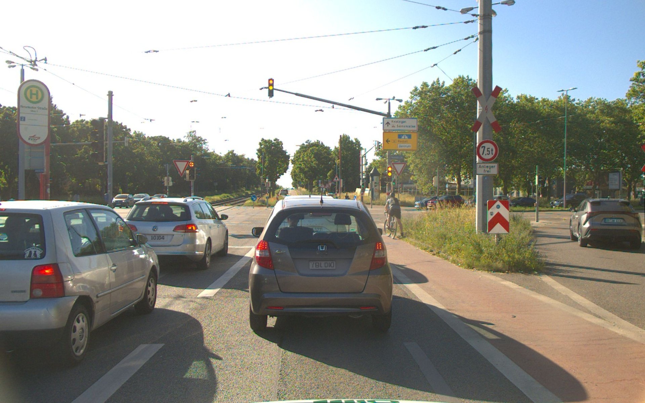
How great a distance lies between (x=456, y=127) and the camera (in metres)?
75.9

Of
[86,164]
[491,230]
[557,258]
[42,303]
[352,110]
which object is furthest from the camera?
[86,164]

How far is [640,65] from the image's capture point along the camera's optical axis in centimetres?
2208

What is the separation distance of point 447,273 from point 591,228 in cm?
860

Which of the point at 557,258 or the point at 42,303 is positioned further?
the point at 557,258

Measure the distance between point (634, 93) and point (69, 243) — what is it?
53.3m

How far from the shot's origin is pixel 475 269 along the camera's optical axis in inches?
481

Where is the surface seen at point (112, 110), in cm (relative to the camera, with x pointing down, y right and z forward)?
(-216, -559, 1410)

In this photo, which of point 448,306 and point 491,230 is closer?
point 448,306

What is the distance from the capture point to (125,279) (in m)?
6.00

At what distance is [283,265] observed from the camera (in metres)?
5.91

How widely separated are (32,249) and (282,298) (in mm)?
2667

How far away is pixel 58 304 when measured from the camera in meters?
4.67

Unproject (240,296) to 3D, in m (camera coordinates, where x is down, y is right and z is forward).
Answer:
(1.48, -1.38, 8.58)

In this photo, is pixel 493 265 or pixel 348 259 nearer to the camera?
pixel 348 259

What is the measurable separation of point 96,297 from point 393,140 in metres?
25.8

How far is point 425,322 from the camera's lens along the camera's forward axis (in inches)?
270

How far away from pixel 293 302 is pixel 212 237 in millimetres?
6653

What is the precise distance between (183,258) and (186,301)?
288 cm

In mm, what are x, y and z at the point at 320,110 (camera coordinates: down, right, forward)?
(-4074, -334, 26585)

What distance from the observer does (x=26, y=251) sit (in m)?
4.73

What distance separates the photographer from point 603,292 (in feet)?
30.9

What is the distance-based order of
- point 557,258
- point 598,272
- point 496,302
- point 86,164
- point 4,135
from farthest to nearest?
point 86,164
point 4,135
point 557,258
point 598,272
point 496,302
